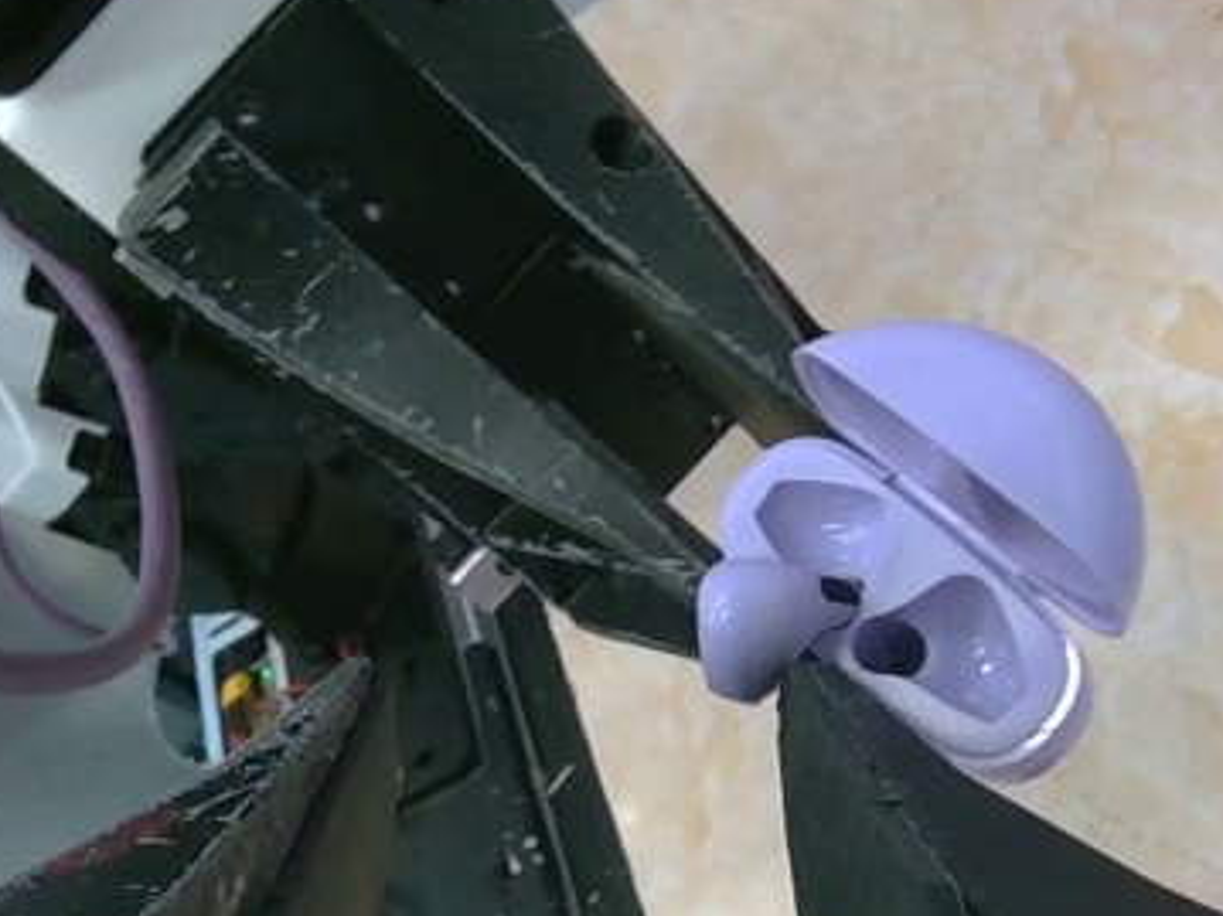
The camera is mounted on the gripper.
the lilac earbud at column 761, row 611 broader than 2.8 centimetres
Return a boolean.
False
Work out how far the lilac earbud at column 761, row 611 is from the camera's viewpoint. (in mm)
146 millimetres
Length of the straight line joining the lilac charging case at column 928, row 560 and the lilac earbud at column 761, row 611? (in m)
0.020 metres
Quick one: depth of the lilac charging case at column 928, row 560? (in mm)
148 millimetres
